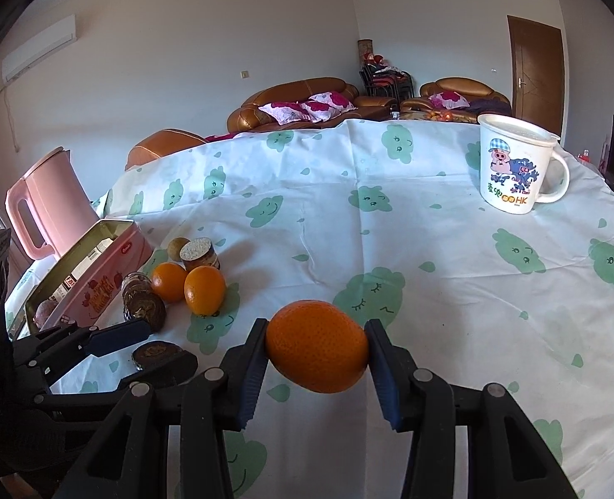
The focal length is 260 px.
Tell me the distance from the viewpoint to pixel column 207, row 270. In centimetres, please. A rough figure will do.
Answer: 19 cm
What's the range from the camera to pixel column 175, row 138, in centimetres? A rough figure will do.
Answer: 122 cm
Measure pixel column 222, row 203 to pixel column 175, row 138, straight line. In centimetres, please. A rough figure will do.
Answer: 122 cm
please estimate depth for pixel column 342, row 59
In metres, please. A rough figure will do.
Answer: 3.26 m
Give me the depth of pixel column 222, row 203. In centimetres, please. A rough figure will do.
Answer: 35 cm
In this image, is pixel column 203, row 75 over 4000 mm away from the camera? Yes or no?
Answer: no
